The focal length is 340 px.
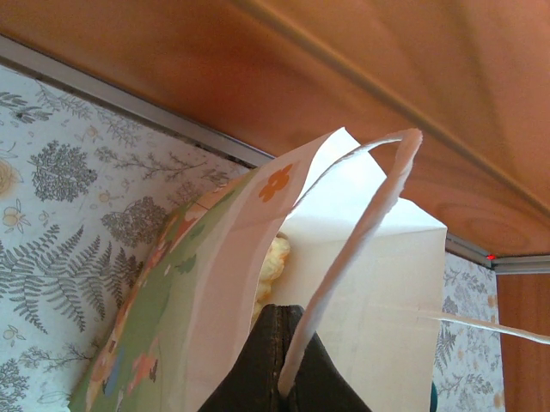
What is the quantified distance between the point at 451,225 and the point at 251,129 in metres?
0.496

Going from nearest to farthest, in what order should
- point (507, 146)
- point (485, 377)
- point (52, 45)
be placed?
1. point (52, 45)
2. point (507, 146)
3. point (485, 377)

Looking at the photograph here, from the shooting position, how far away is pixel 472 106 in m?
0.364

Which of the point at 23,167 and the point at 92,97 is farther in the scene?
the point at 92,97

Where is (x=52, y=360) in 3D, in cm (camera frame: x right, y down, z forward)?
(-20.2, 14.1, 30.0)

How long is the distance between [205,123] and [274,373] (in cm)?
42.1

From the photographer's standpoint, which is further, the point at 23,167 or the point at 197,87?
the point at 197,87

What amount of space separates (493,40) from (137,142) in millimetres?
365

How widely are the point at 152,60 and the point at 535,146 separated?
0.469m

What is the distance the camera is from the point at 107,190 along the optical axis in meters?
0.354

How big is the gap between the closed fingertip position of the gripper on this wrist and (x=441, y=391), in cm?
66.3

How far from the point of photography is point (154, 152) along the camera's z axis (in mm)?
391

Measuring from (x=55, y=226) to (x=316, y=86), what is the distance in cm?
30.1

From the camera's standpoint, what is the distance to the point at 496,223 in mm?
664

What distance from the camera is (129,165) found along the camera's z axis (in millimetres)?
372

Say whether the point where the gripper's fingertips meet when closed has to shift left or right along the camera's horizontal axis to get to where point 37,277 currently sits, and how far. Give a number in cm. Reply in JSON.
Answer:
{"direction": "left", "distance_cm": 22.1}

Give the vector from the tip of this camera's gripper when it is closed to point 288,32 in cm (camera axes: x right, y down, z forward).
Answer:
(1.0, -19.0, 20.7)

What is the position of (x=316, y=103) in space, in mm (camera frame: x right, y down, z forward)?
(48, -119, 391)

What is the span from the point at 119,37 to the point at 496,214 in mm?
668

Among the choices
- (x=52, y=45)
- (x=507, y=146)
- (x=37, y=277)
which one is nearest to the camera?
(x=37, y=277)

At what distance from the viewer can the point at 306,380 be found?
0.056m

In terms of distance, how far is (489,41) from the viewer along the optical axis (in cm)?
28.6

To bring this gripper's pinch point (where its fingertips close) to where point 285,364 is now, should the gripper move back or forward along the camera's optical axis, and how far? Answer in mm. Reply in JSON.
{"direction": "back", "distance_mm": 33}

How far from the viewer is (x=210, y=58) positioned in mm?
343

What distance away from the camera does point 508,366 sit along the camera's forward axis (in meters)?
0.747

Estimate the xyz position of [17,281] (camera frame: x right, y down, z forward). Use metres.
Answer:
(-0.231, 0.068, 0.297)

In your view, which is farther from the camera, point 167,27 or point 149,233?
point 149,233
